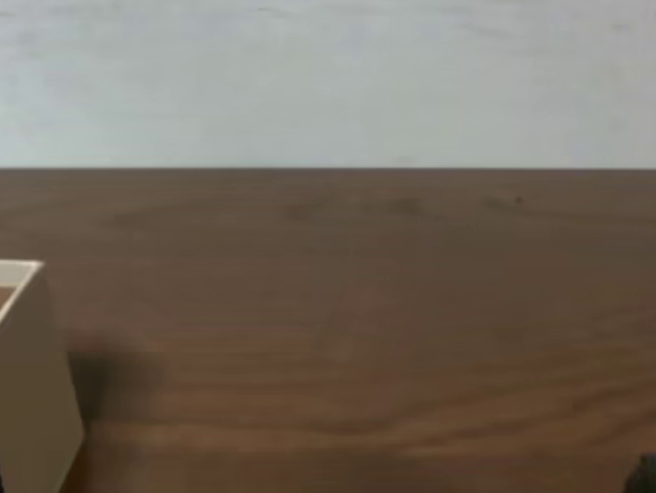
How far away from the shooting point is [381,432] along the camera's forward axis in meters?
0.33

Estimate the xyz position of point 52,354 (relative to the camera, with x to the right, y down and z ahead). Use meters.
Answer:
(-0.120, 0.047, 0.282)

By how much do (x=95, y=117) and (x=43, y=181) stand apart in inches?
2.85

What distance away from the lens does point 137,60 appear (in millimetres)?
564

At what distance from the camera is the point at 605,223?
528 millimetres

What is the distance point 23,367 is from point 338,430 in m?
0.15

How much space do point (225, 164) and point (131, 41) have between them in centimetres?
13.3

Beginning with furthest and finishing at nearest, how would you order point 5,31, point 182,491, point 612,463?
point 5,31 > point 612,463 > point 182,491

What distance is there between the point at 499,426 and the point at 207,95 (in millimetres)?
383

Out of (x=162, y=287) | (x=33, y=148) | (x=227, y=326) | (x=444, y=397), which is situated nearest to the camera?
(x=444, y=397)

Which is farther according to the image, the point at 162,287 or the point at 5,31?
the point at 5,31

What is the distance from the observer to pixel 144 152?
0.60m

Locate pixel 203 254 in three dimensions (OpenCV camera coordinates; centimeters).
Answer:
(-9.0, 0.6, 47.7)

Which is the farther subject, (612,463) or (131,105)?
(131,105)

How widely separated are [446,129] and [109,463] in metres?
0.42

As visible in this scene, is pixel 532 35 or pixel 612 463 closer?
pixel 612 463

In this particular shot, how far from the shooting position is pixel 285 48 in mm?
564

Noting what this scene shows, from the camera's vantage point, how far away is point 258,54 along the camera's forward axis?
0.56m

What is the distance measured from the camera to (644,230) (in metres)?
0.52

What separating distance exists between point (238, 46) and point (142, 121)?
0.365 feet

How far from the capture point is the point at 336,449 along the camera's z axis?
1.050 feet

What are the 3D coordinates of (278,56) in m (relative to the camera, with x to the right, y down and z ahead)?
(-0.042, -0.162, 0.567)

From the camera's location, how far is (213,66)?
569 millimetres
